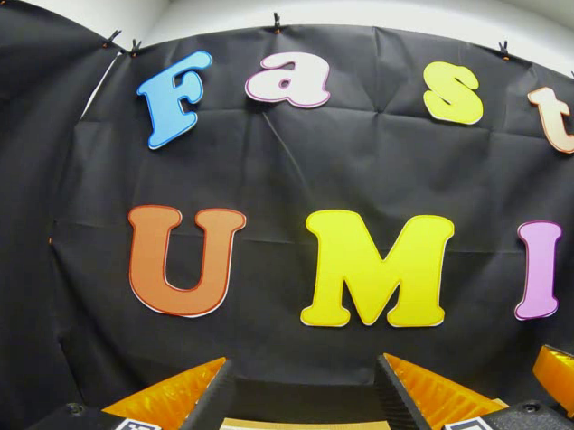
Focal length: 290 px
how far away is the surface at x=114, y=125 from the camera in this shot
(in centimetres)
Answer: 74.0cm.
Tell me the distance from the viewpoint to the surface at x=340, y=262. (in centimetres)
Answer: 62.6cm.
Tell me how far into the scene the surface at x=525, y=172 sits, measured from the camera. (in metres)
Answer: 0.605m.
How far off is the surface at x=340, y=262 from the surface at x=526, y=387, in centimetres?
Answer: 70.8cm.
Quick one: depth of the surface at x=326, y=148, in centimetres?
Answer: 69.9cm.
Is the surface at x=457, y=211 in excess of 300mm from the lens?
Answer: Yes.
